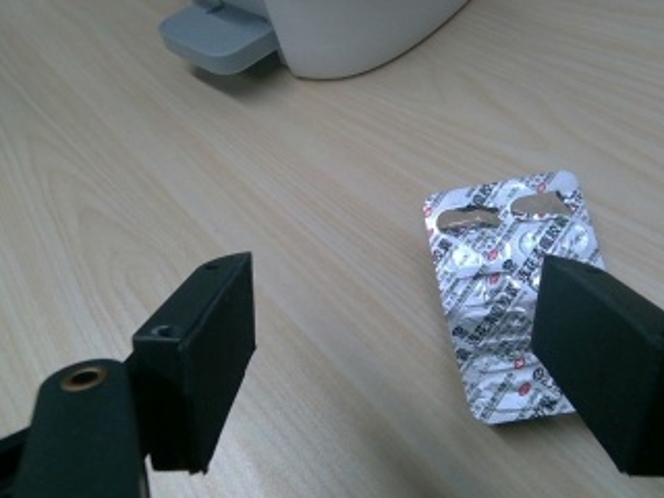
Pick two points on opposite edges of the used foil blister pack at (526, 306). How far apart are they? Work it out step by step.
Real size ≈ 8.1 cm
Endpoints: (502, 184), (548, 414)
Size in the image = √((548 - 502)² + (414 - 184)²) = 235 px
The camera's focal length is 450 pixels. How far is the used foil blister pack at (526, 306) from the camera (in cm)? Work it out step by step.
Depth = focal length × real size / size in the image = 450 × 8.1 / 235 = 15.5 cm
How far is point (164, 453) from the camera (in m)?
0.069
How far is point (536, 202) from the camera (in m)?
0.164
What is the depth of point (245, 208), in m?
0.207
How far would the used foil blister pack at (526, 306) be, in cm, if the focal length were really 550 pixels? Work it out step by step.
Depth = focal length × real size / size in the image = 550 × 8.1 / 235 = 19.0 cm
